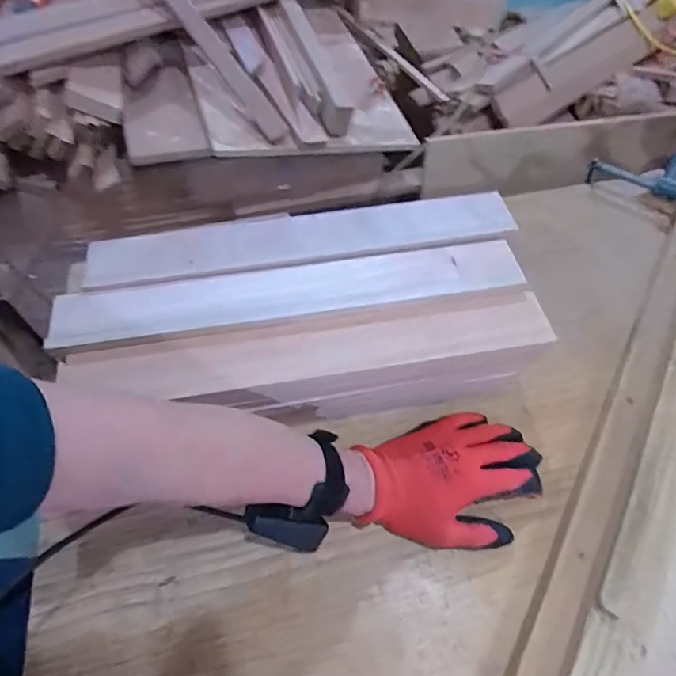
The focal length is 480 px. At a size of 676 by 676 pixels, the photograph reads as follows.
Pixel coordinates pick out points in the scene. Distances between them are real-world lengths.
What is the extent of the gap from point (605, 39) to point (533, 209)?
0.86 m

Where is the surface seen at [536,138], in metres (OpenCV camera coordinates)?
(0.417, -0.419, 1.013)

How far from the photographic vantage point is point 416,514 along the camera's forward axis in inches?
16.69

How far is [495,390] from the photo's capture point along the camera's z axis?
50.4cm

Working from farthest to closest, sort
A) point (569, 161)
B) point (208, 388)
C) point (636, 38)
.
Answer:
1. point (636, 38)
2. point (569, 161)
3. point (208, 388)

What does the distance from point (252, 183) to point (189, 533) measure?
2.436 ft

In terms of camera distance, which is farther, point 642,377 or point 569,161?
point 569,161

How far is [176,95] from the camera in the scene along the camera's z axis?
0.93 meters

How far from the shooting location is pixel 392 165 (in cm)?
103.9

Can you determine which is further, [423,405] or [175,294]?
[423,405]

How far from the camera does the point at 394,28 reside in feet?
4.48

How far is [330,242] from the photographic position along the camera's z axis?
485mm

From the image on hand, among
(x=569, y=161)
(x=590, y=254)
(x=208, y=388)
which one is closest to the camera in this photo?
(x=208, y=388)

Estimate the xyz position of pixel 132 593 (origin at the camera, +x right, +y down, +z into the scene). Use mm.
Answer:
(-179, 223, 420)

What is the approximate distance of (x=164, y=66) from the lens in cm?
98.8

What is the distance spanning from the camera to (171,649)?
39.7cm

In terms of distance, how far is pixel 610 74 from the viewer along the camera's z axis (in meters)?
1.20

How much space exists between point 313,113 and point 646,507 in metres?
0.88

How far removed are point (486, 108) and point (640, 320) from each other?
750 mm

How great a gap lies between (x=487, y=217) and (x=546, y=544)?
324mm

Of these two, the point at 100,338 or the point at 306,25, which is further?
the point at 306,25

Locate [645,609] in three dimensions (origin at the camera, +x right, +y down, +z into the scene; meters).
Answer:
(0.243, 0.215, 0.381)

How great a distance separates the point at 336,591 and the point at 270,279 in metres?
0.29
